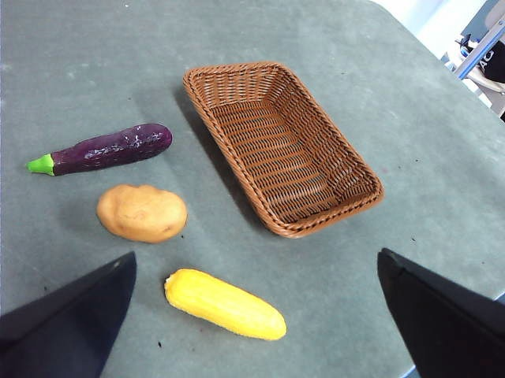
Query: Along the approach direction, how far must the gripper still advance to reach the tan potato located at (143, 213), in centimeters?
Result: About 23 centimeters
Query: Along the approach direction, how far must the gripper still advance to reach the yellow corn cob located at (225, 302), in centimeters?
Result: About 19 centimeters
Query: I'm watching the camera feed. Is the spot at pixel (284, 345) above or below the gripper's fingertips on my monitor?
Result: Below
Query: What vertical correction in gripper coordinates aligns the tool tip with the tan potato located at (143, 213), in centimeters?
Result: 8 centimeters down
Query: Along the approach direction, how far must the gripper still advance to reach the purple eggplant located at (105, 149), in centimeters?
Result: About 31 centimeters
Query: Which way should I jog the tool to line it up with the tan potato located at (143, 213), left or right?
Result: Left
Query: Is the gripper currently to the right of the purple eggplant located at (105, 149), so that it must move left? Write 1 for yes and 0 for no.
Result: 1
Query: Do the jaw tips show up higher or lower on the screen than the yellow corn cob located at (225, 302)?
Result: Higher
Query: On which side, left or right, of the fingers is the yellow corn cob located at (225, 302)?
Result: Left
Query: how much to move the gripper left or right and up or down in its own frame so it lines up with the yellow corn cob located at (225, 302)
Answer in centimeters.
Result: 3 centimeters to the left, 16 centimeters down
